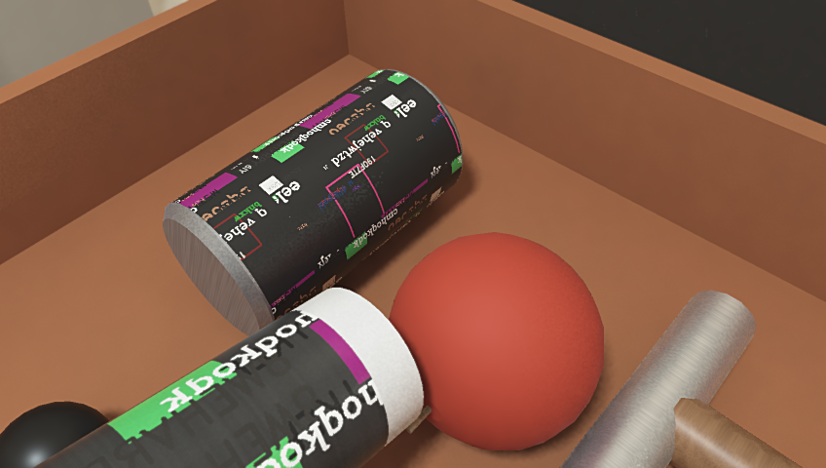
the surface at (508, 137) camera depth: 36 cm
camera range to the can at (315, 199): 24 cm
viewer distance to the surface at (290, 106): 38 cm
the surface at (619, 301) camera range: 28 cm
farther from lens, the surface at (521, 377) or the surface at (25, 204): The surface at (25, 204)
the surface at (773, 307) distance to camera: 28 cm
depth reading for the surface at (128, 19): 145 cm
